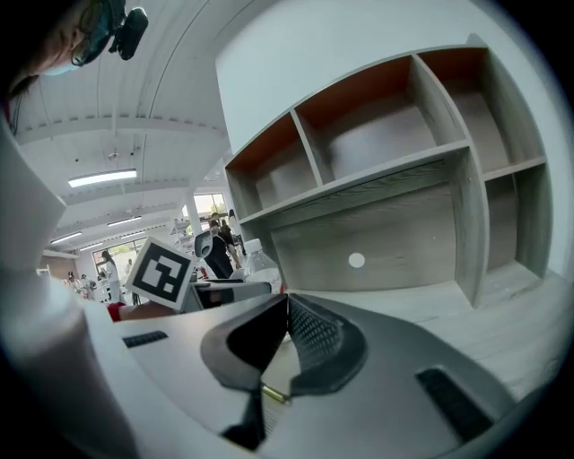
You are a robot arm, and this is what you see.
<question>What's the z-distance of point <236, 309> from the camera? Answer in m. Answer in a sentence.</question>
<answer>Point <236, 309> has a depth from the camera of 0.072 metres.</answer>
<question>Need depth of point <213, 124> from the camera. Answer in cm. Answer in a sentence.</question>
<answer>Seen from the camera, point <213, 124> lies at a depth of 172.0 centimetres.</answer>
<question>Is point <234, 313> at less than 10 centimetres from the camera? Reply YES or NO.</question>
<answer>YES.</answer>
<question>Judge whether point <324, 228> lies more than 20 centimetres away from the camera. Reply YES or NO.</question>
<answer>YES.</answer>
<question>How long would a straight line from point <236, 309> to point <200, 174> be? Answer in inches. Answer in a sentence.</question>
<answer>A string stretched from point <236, 309> to point <200, 174> would measure 143.1 inches.</answer>
